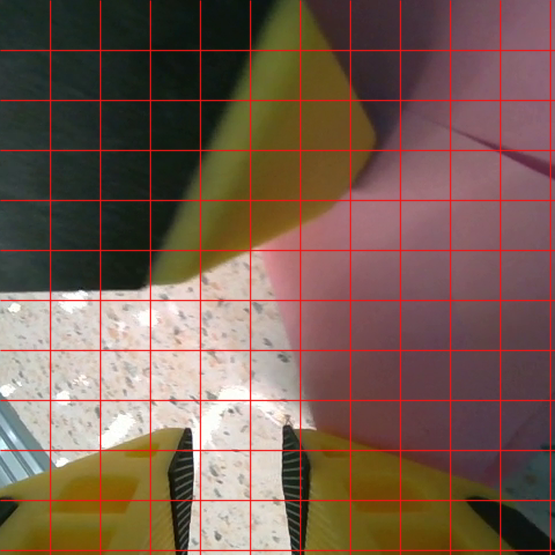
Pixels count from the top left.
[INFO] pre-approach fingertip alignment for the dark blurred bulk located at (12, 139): 0.022 meters to the left, then 0.066 meters up.
